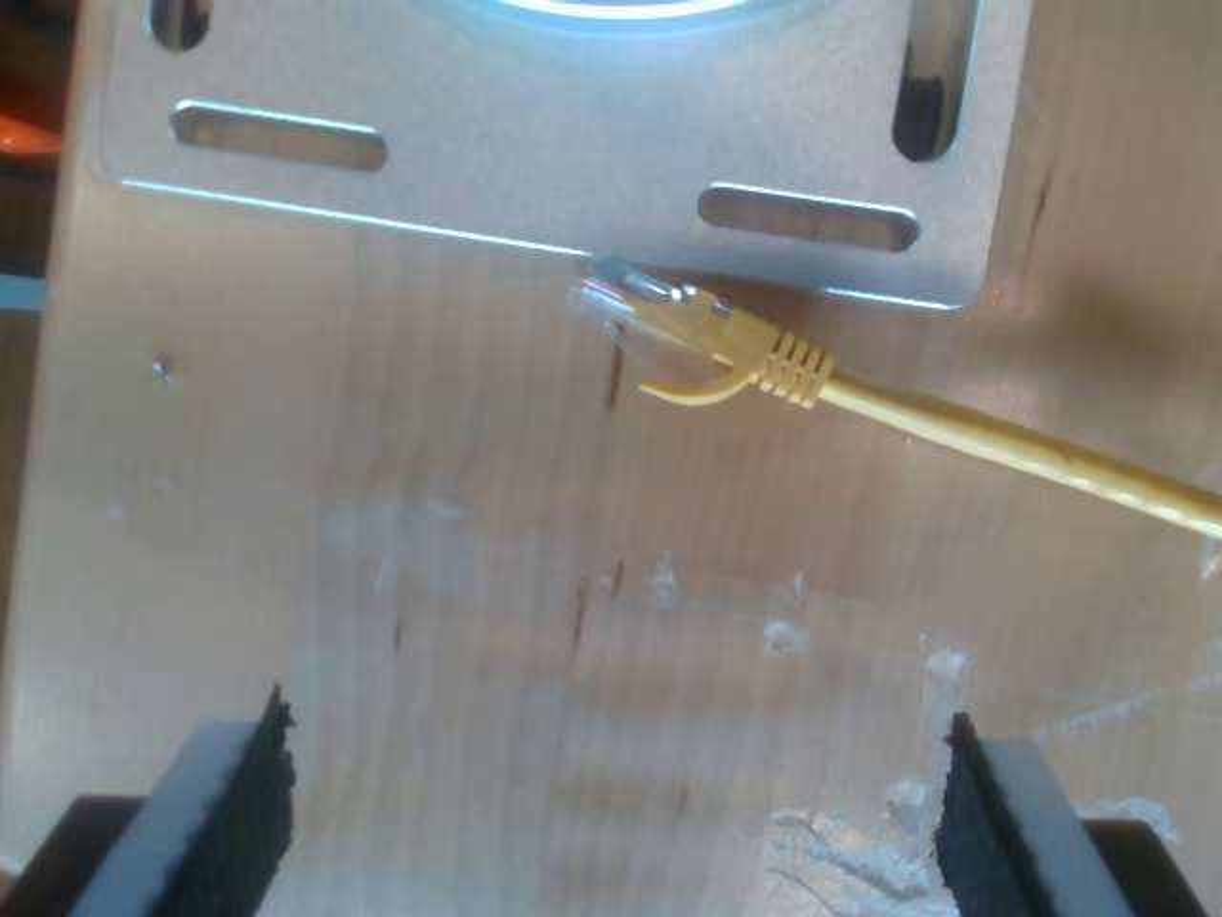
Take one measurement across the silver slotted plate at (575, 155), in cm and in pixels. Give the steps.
Actual span ≈ 12.9 cm
Edge pixels: (88, 154), (1005, 154)
Apparent span = 1005 − 88 = 917 px
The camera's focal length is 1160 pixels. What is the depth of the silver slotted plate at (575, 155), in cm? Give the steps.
Distance = focal length × actual span / apparent span = 1160 × 12.9 / 917 = 16.3 cm
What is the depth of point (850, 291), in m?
0.164
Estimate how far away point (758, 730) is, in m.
0.176
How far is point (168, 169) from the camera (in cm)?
16.4
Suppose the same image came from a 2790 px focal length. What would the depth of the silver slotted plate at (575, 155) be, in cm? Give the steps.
Distance = focal length × actual span / apparent span = 2790 × 12.9 / 917 = 39.2 cm
